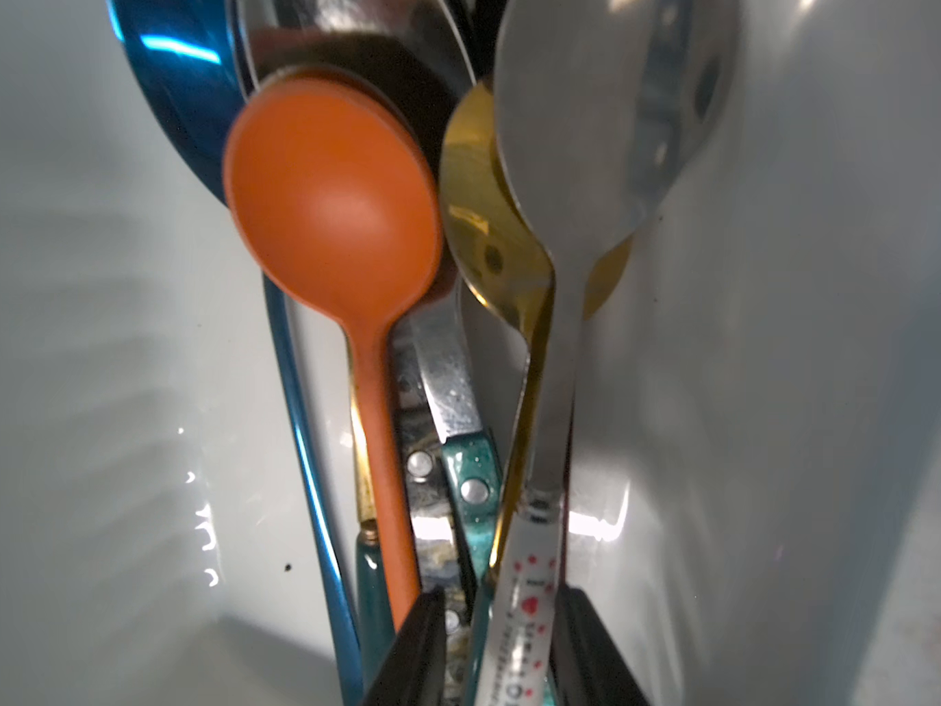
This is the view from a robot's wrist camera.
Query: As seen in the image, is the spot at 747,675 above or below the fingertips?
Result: below
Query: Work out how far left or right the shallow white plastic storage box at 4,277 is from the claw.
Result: left 99 millimetres
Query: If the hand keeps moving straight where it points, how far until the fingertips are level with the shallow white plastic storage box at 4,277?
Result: ~26 millimetres
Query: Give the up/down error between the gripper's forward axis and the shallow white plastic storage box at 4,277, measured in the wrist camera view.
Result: up 57 millimetres
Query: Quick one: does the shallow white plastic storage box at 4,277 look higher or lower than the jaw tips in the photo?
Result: higher
